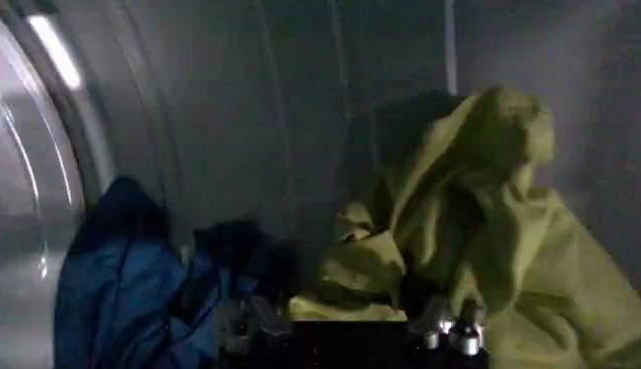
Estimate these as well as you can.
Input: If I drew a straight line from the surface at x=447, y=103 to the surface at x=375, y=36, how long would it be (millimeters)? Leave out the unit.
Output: 57
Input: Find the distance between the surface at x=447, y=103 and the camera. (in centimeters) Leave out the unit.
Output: 19.8
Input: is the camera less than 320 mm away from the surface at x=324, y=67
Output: yes
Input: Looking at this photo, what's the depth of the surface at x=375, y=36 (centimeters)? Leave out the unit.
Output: 19.0
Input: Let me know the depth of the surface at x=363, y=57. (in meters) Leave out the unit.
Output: 0.195
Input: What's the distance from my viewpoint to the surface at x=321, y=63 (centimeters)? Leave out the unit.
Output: 19.9
